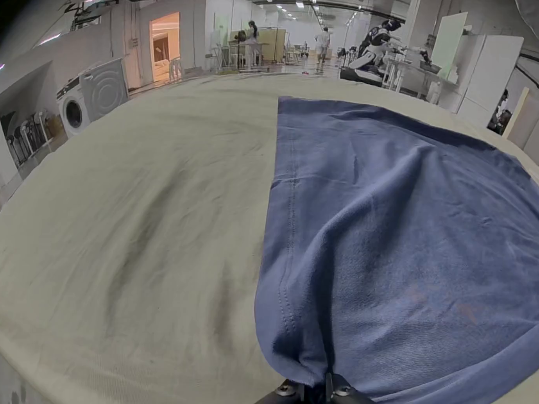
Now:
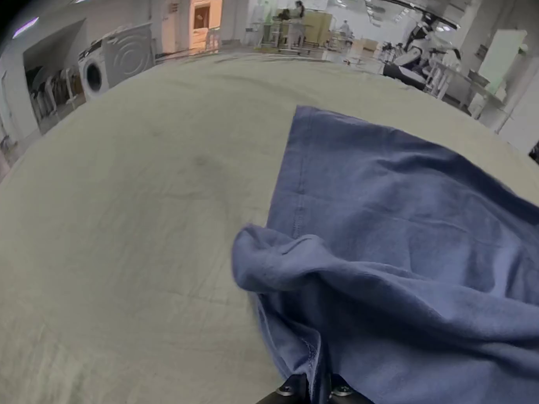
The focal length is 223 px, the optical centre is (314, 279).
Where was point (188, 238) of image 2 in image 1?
[246, 142]
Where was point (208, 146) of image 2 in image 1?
[238, 118]
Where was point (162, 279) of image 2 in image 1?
[236, 153]
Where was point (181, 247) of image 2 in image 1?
[244, 145]
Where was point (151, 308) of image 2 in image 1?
[233, 161]
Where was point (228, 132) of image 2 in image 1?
[246, 112]
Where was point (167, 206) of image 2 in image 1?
[227, 136]
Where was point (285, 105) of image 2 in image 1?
[274, 100]
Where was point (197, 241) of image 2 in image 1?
[252, 143]
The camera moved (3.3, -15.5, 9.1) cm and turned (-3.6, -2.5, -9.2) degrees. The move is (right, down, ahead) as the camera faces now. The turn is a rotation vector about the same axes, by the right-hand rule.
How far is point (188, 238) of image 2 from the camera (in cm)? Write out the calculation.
In image 1: (246, 142)
Lens distortion: too large to triangulate
Depth ≈ 11.7 cm
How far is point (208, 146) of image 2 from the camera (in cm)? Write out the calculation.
In image 1: (238, 118)
Lens distortion: too large to triangulate
Depth ≈ 16.3 cm
